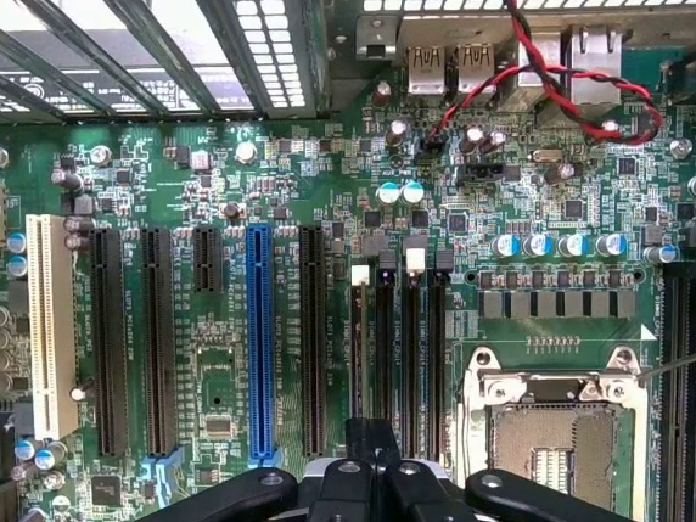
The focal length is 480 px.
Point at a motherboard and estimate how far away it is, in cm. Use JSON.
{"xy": [285, 279], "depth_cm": 19.2}
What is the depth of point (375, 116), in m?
0.189
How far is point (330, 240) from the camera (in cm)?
19.1
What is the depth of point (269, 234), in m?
0.186
